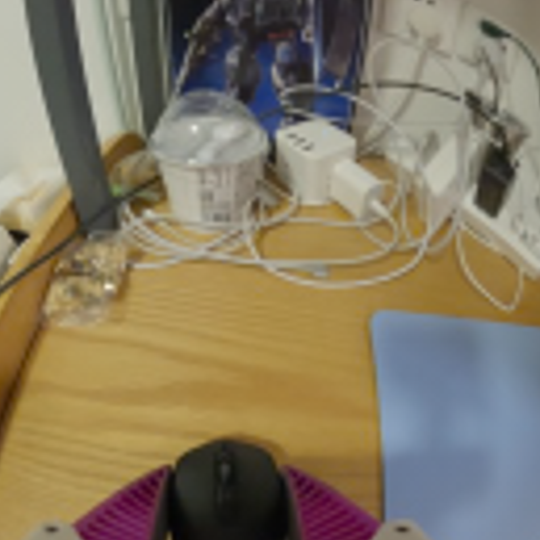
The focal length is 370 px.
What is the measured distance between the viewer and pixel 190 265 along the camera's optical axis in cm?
29.1

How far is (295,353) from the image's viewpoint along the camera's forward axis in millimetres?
244

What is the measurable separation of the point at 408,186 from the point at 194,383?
0.309 meters

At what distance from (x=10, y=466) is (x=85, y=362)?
9.4 cm

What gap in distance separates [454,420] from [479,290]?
140mm

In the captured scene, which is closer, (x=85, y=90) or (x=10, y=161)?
(x=85, y=90)

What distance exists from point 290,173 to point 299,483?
282 mm

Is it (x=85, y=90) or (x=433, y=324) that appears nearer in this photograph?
(x=85, y=90)

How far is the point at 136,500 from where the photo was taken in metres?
0.107

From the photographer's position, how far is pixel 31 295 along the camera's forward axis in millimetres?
233

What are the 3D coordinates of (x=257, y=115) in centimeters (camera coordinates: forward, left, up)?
(36.3, 0.9, 16.5)

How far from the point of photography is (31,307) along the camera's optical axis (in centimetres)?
23.2

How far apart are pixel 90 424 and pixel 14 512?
83 mm

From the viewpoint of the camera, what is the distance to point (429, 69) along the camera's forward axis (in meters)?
0.362

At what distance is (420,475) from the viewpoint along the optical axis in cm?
19.0

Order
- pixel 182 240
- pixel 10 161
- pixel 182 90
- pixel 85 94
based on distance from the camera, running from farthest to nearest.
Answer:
pixel 10 161 > pixel 182 90 > pixel 182 240 > pixel 85 94

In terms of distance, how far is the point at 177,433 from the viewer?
0.199 meters

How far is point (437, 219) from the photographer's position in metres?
0.338

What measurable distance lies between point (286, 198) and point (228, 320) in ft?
0.498

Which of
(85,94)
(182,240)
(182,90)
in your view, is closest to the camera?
(85,94)

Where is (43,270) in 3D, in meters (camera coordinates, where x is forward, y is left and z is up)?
(0.248, 0.175, 0.006)

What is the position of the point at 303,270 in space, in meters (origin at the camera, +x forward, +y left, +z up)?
(0.292, -0.027, 0.001)

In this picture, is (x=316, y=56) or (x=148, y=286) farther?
(x=316, y=56)
